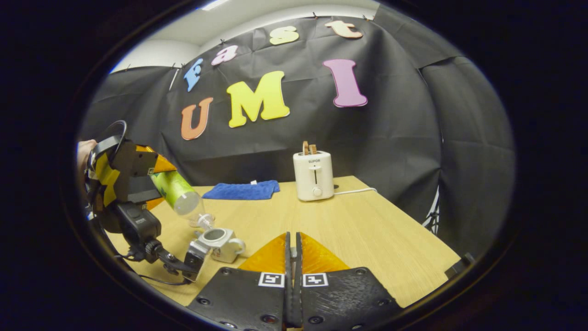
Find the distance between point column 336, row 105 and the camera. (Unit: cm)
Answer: Roughly 56.3 centimeters from the viewpoint.
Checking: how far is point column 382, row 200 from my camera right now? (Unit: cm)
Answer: It's about 36.9 centimeters away.
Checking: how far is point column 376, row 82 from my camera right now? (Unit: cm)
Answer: The depth is 47.9 centimeters.
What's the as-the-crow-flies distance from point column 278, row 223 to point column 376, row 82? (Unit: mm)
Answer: ~754 millimeters
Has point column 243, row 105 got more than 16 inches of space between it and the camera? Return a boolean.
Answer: true
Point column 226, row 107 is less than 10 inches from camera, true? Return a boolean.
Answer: false
